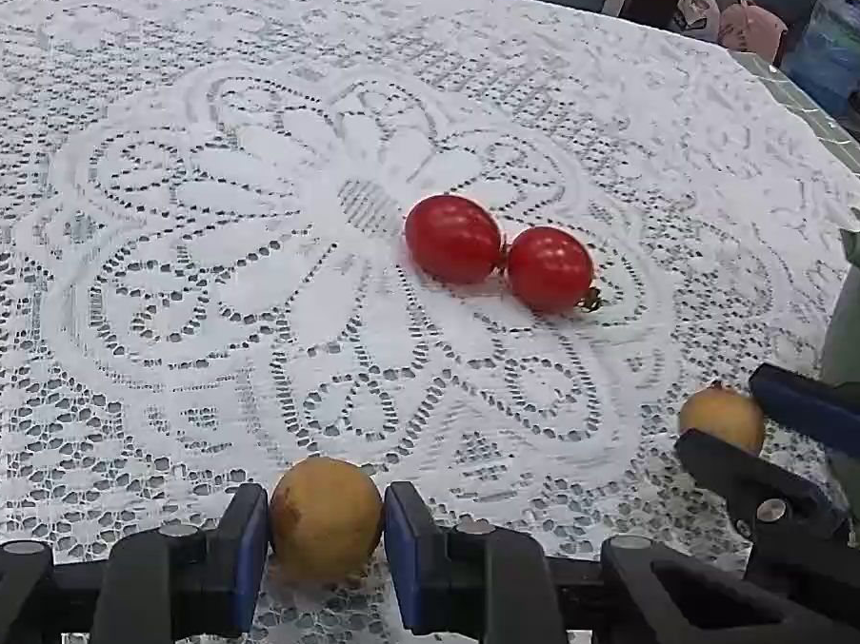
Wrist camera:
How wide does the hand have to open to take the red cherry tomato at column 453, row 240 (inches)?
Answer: 1.3 in
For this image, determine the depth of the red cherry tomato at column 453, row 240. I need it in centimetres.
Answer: 24.1 cm
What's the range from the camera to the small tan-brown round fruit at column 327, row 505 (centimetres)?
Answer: 14.6 cm
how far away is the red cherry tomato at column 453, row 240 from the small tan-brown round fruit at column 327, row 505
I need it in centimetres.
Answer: 12.4 cm
